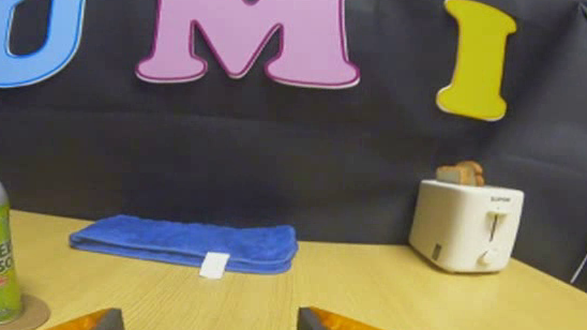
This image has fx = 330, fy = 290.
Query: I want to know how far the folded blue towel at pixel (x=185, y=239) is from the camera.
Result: 46.6 cm
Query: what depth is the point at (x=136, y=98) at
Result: 48.1 cm
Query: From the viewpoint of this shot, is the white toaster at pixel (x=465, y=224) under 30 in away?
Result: Yes
